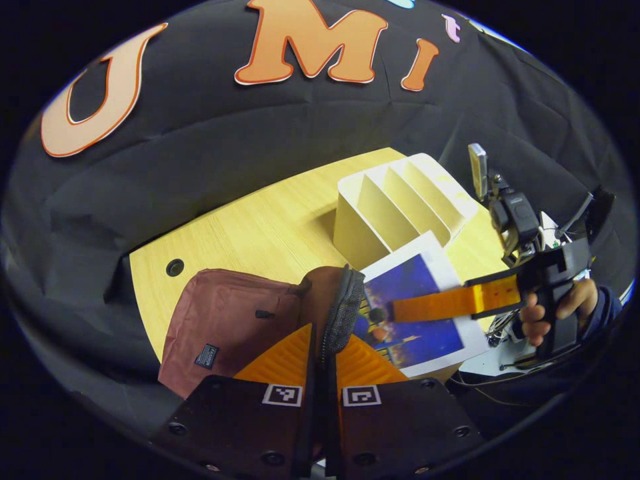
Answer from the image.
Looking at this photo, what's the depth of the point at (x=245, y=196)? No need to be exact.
approximately 0.59 m
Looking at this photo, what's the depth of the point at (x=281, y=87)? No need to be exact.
approximately 0.32 m
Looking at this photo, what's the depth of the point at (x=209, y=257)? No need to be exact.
approximately 0.46 m
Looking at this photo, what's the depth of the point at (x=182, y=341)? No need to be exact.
approximately 0.26 m
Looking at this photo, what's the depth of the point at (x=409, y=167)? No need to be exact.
approximately 0.51 m
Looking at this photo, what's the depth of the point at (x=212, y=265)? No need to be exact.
approximately 0.44 m
